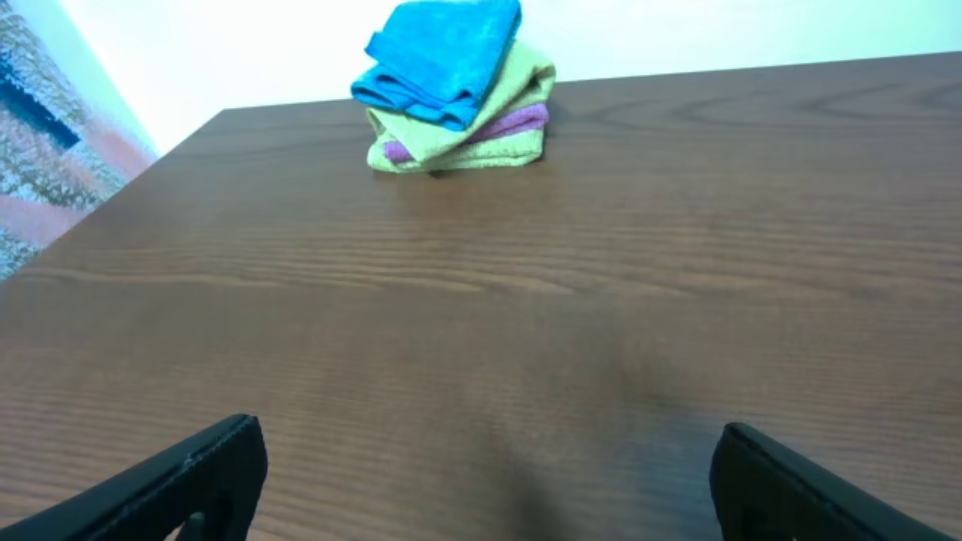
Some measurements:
From the end effector fingertips to the blue cloth at column 439, row 47 it is 422 millimetres.
With the gripper as reference, the green cloth at column 526, row 77 sits to the right.
Projected onto the approach axis, the distance from the fingertips to the green cloth at column 526, row 77 comes to 382 millimetres.
To line the gripper up with the green cloth at column 526, row 77 in its own frame, it must move 37 millimetres up.
